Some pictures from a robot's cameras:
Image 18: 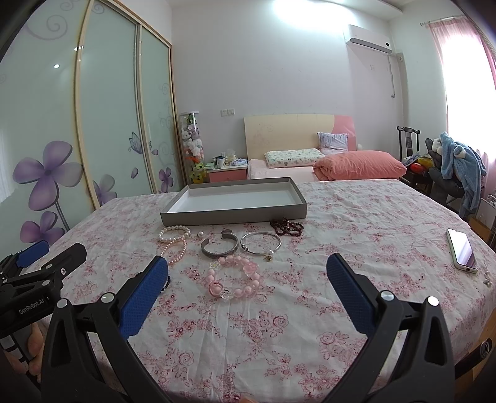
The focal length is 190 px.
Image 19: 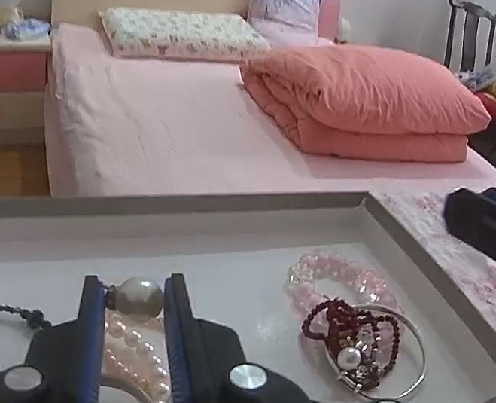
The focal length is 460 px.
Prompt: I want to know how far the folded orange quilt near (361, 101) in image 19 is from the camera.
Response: 1.20 m.

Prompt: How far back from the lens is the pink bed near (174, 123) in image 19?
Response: 1.24 m.

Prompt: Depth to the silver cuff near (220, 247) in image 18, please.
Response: 0.33 m.

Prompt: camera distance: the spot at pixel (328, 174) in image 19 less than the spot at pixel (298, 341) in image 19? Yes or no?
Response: No.

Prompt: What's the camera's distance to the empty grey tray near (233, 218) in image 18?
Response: 0.40 m.

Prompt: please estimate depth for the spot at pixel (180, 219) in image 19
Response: 0.32 m.

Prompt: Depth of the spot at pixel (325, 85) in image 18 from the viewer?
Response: 2.07 m.

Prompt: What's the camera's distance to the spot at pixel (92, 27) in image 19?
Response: 1.87 m.

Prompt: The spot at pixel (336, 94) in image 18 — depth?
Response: 2.10 m.

